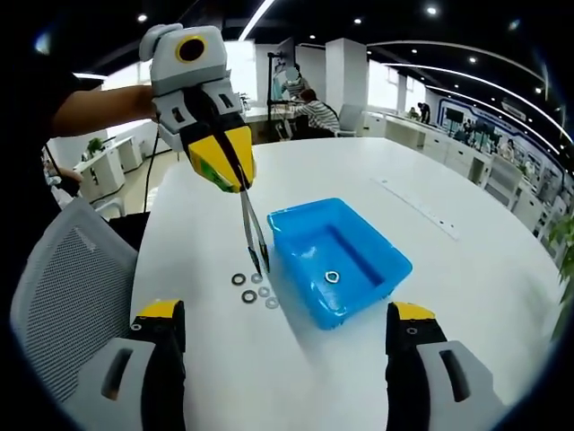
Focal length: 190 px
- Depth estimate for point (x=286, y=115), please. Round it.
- 201 centimetres
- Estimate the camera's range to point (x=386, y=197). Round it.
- 40 centimetres
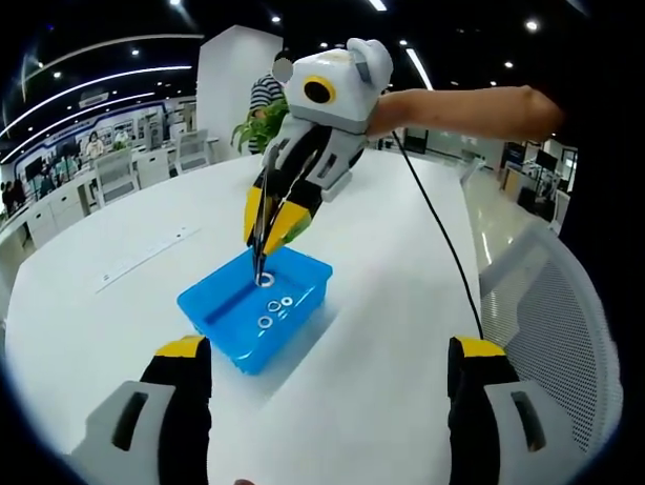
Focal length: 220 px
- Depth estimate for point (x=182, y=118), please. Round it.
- 396 centimetres
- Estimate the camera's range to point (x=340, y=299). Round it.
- 31 centimetres
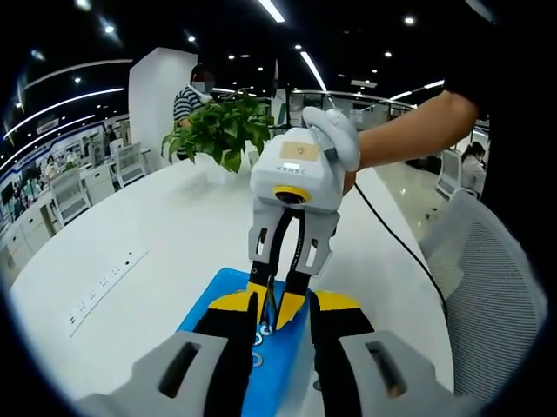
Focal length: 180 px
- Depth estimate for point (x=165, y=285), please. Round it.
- 24 centimetres
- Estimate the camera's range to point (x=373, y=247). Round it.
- 34 centimetres
